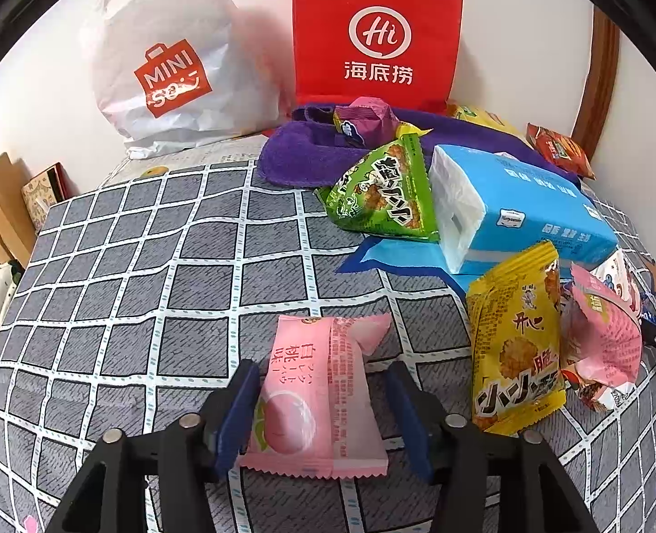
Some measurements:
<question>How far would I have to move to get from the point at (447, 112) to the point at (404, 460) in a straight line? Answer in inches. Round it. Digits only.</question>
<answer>19</answer>
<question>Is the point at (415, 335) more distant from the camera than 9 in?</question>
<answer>no</answer>
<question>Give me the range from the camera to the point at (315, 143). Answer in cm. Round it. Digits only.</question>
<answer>23</answer>
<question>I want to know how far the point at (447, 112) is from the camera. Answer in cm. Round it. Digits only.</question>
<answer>38</answer>
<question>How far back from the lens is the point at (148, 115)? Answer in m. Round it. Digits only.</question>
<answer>0.27</answer>
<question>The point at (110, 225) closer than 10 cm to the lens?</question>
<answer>no</answer>
